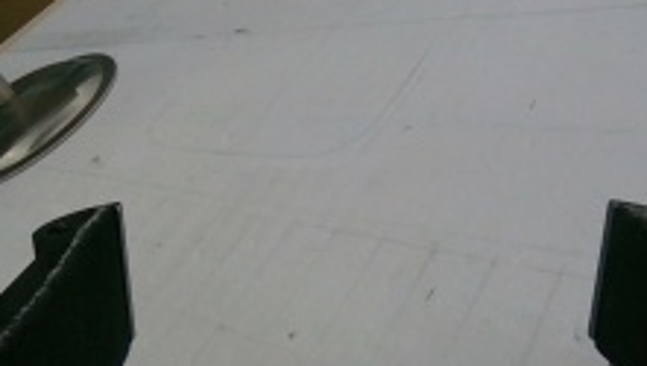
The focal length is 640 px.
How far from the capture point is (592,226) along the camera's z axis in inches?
7.28

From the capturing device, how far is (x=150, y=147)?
328mm

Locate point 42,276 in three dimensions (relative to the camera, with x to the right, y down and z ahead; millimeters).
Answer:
(-36, 12, 79)

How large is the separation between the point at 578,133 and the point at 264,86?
16.2 cm

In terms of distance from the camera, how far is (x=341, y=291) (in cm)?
20.4

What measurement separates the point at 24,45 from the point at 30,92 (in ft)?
0.562

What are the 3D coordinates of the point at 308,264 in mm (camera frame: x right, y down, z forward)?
(-5, 28, 218)

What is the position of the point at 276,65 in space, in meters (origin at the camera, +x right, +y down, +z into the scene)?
(-0.025, -0.062, 0.339)

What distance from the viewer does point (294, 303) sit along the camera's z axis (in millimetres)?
208

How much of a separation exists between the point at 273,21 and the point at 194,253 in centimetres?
18.2

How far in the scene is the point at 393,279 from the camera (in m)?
0.199

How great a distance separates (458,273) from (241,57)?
0.718 ft

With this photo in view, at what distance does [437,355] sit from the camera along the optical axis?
17.3 centimetres

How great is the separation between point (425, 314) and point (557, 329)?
0.036 metres

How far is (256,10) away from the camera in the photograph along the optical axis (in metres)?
0.407

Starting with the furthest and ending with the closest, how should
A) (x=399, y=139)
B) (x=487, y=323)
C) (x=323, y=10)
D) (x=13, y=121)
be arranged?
(x=13, y=121) → (x=323, y=10) → (x=399, y=139) → (x=487, y=323)

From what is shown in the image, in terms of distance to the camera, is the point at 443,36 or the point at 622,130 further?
the point at 443,36

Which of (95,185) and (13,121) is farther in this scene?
(13,121)

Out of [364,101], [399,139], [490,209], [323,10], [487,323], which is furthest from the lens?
[323,10]

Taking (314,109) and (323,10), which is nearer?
(314,109)

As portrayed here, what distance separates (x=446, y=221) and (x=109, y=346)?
0.136m

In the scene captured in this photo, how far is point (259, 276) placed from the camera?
0.734 ft

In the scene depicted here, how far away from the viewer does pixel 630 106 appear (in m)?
0.214
